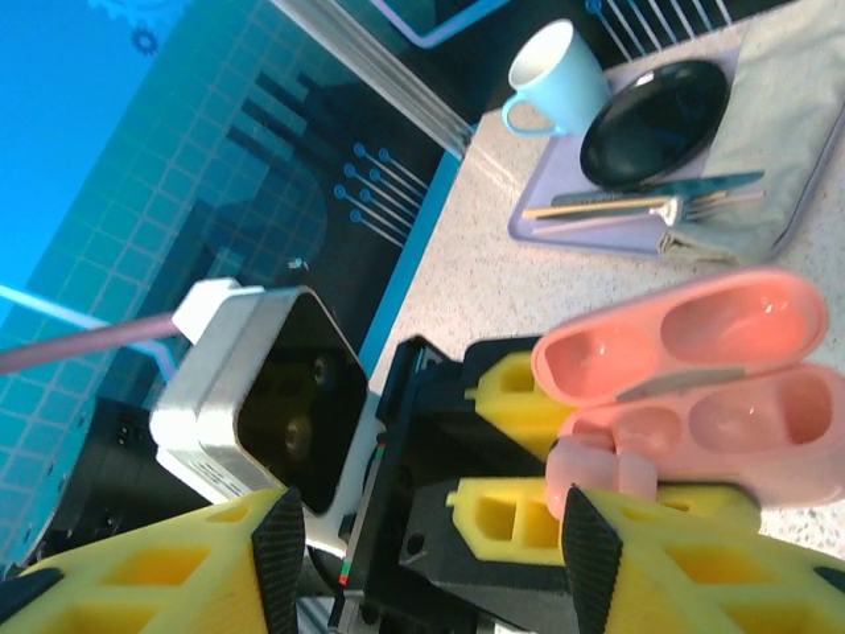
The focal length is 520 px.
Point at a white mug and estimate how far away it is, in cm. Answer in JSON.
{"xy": [556, 73], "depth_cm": 53.2}
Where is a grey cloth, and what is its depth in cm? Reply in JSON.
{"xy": [787, 98], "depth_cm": 40.5}
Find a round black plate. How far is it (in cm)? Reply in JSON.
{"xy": [667, 112], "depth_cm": 50.6}
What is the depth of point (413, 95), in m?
0.806
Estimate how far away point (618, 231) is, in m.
0.503
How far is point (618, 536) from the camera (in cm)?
7.0
